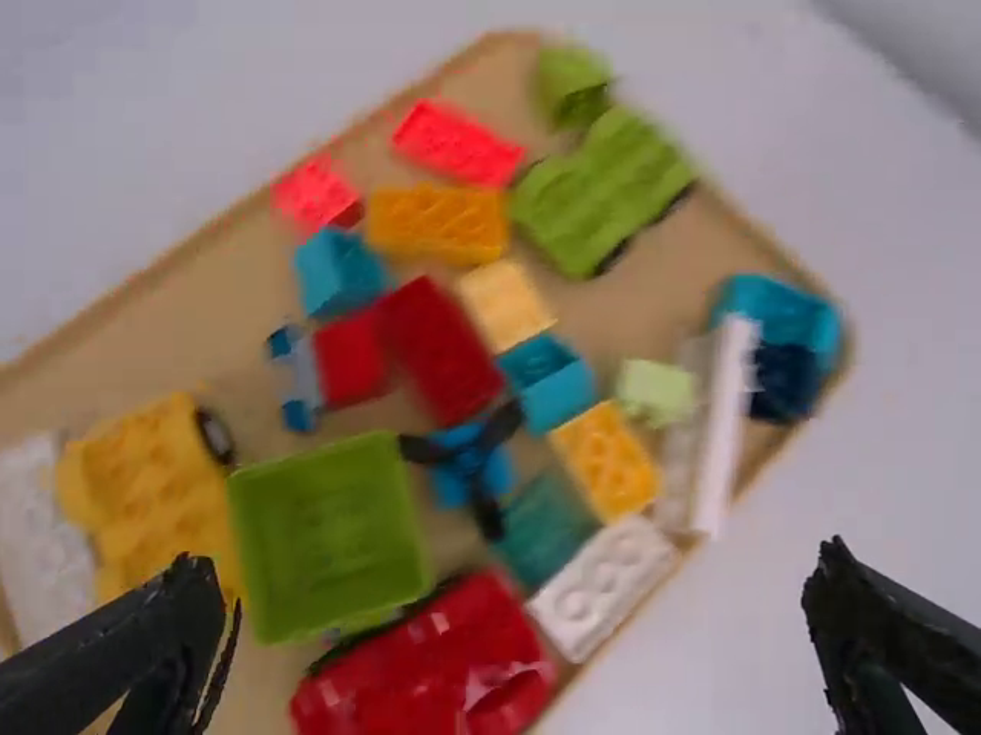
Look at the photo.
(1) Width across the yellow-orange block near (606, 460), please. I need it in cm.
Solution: My estimate is 3.7 cm.
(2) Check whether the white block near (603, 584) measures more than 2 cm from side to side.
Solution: yes
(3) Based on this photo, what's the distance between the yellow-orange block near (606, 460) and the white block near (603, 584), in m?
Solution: Best guess: 0.053 m.
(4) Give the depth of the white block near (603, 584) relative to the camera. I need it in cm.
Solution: Depth: 25.7 cm.
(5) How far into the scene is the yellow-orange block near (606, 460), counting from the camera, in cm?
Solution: 26.4 cm or so.
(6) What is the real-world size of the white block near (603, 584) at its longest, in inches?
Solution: It's 2.6 in long.
